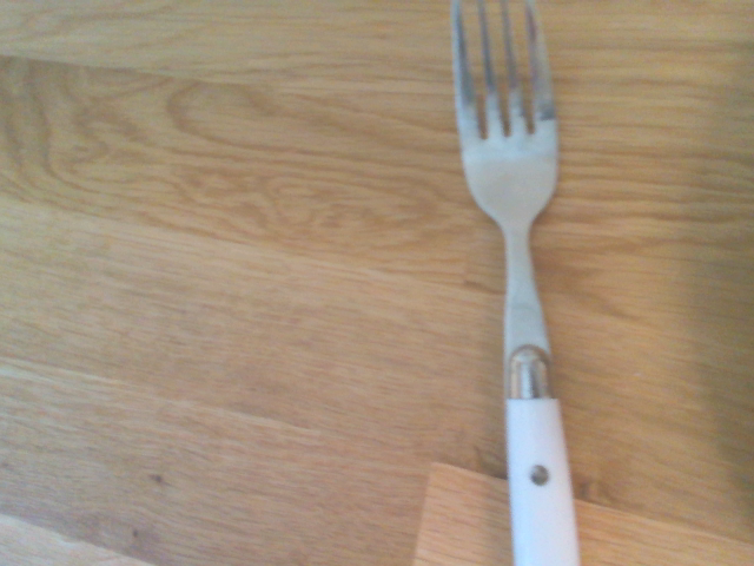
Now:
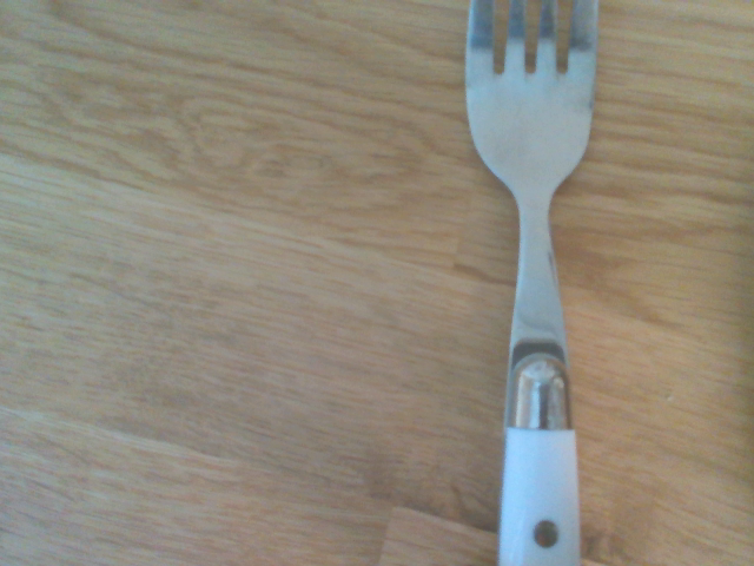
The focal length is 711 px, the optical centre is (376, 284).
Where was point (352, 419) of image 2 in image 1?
[398, 399]
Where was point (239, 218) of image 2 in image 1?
[310, 259]
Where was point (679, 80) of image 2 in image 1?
[628, 128]
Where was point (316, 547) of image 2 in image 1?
[377, 491]
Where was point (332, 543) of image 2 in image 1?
[389, 488]
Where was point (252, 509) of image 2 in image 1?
[332, 465]
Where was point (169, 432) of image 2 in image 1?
[272, 413]
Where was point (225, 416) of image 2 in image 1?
[309, 401]
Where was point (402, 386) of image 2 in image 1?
[432, 373]
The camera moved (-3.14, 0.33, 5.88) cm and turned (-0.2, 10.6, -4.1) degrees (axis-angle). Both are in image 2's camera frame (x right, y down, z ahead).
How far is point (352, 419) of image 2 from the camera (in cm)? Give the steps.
In image 1: (398, 399)
Lens distortion: small
Corrected for the turn = (398, 399) rotated by (0.2, -10.6, 4.1) degrees = (257, 394)
Shift in x = 257 − 352 = -95 px
Pixels from centre = 257 − 376 = -119 px
Depth = (focal length × move right − pixels from centre × move ahead) / shift = (711 × (-3.14) − (-119) × 5.88) / (-95) = (-2232.54 − (-699.72)) / (-95) = -1532.82 / (-95) = 16.1 cm
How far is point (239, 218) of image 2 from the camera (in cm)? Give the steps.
In image 1: (310, 259)
Lens distortion: small
Corrected for the turn = (310, 259) rotated by (0.2, -10.6, 4.1) degrees = (176, 246)
Shift in x = 176 − 239 = -63 px
Pixels from centre = 176 − 376 = -200 px
Depth = (focal length × move right − pixels from centre × move ahead) / shift = (711 × (-3.14) − (-200) × 5.88) / (-63) = (-2232.54 − (-1176)) / (-63) = -1056.54 / (-63) = 16.8 cm
